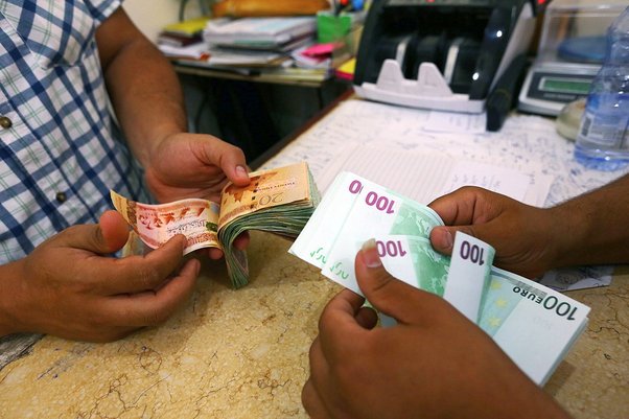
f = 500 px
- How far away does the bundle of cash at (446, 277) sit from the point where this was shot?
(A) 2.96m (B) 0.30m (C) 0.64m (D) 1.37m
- (B) 0.30m
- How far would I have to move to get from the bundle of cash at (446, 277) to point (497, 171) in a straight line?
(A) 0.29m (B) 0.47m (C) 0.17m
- (C) 0.17m
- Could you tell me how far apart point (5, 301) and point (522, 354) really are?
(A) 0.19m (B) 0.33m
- (B) 0.33m
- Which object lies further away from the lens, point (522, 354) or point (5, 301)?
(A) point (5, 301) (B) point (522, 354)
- (A) point (5, 301)
